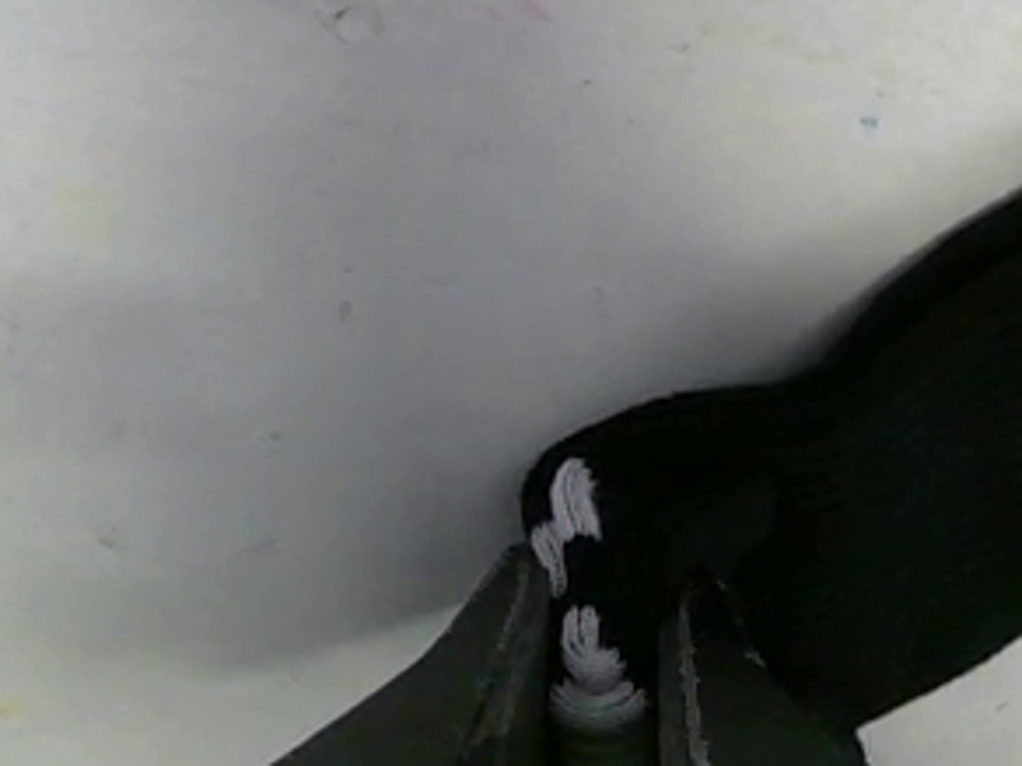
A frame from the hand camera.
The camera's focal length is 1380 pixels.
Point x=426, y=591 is 0 centimeters above the table.
